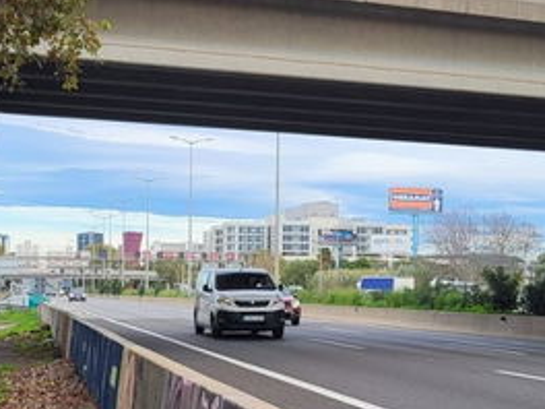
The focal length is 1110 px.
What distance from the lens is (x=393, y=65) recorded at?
24095 millimetres

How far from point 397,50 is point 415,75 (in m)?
0.66

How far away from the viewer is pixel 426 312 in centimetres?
4303

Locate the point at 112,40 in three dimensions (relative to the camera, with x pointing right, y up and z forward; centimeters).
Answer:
(-319, 325, 2203)

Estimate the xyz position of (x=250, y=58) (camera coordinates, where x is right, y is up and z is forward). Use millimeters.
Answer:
(-467, 2981, 23011)

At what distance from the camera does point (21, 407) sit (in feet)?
46.5

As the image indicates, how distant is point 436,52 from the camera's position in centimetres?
2453

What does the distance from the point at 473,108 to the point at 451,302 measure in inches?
691

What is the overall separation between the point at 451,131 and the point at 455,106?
205 inches

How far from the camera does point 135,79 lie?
2435 centimetres

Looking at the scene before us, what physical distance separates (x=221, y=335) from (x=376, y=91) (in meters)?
8.18

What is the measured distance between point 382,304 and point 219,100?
26.6m

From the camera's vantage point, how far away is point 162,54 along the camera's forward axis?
880 inches

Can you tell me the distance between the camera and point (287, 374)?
55.7ft

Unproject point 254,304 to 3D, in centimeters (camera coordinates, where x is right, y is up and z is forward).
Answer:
(-46, -254, 2805)

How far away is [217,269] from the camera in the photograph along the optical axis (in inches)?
1168

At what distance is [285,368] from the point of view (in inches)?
719

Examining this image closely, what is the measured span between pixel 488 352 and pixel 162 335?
940 cm
